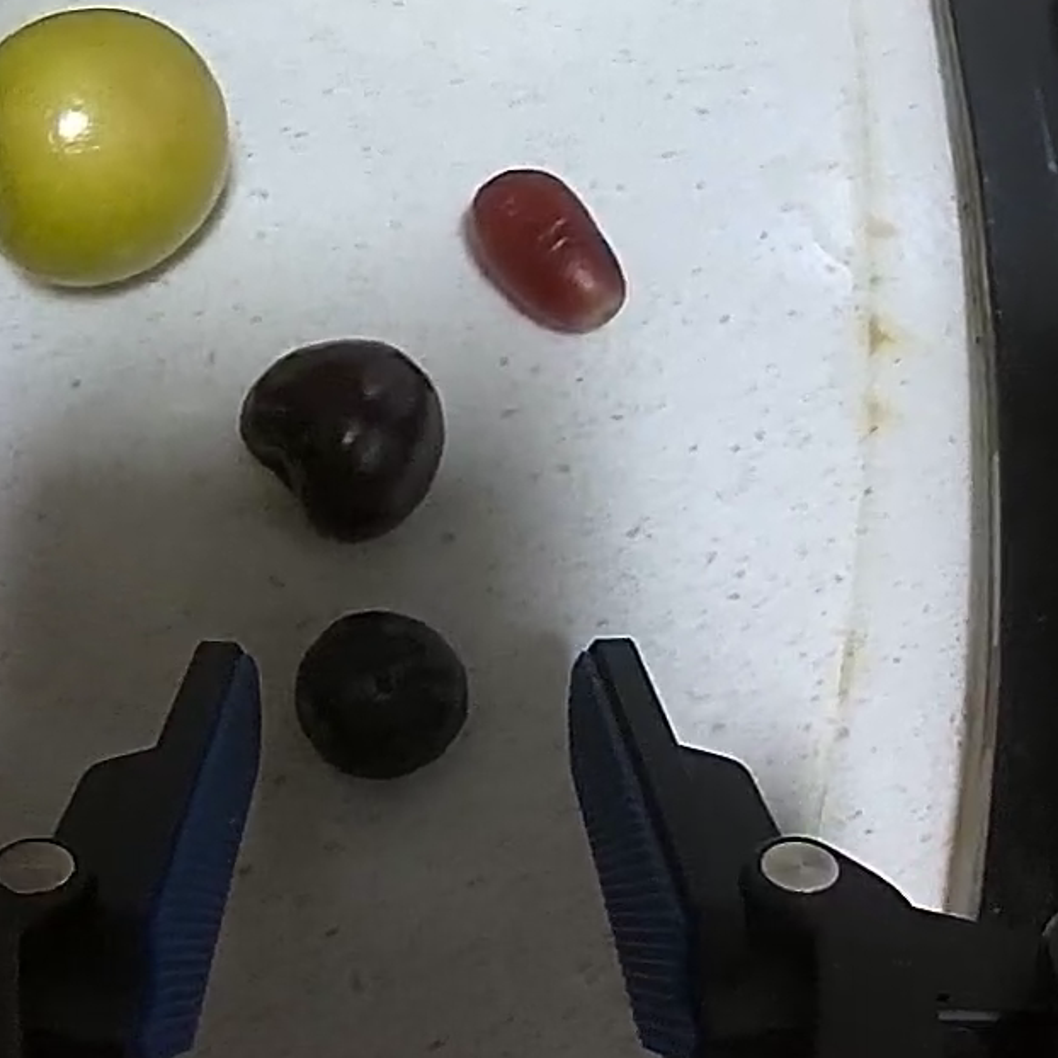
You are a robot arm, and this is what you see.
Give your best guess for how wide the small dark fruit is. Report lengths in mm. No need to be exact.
Probably around 23mm.
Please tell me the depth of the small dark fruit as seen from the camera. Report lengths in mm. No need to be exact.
It's about 129mm away.
